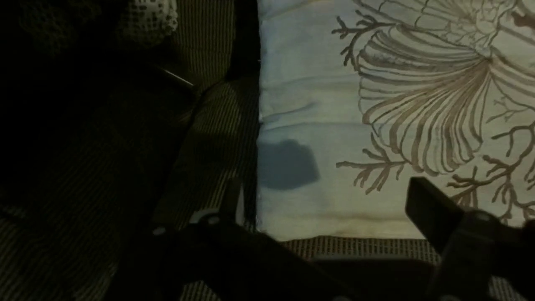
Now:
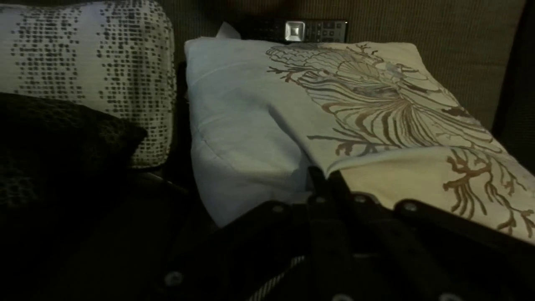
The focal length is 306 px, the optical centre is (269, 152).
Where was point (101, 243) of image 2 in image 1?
[81, 151]
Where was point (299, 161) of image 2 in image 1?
moved
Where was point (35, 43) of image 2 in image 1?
out of view
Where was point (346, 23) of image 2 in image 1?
out of view
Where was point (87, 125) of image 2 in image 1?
out of view
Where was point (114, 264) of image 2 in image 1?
[102, 177]
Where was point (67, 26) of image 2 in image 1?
out of view
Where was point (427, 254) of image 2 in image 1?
on the gripper
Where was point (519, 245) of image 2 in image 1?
on the gripper
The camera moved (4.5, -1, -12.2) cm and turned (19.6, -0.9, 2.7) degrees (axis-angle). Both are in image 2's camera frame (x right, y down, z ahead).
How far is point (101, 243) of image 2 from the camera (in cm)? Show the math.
Match in image 1: (81, 151)
Lens distortion: small
Corrected for the turn = (81, 151) rotated by (-19.6, 0.9, -2.7) degrees = (78, 269)
Shift in y = 269 - 243 = 26 px
Pixels from centre = 269 - 152 = 117 px
Depth = (focal length * move down - pixels from centre * move ahead) / shift = (306 * (-1) - 117 * (-12.2)) / 26 = (-306 - (-1427.4)) / 26 = 1121.4 / 26 = 43.1 cm
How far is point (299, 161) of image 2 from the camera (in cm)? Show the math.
Match in image 1: it moved, so can't triangulate
Depth by eye ≈ 17.4 cm
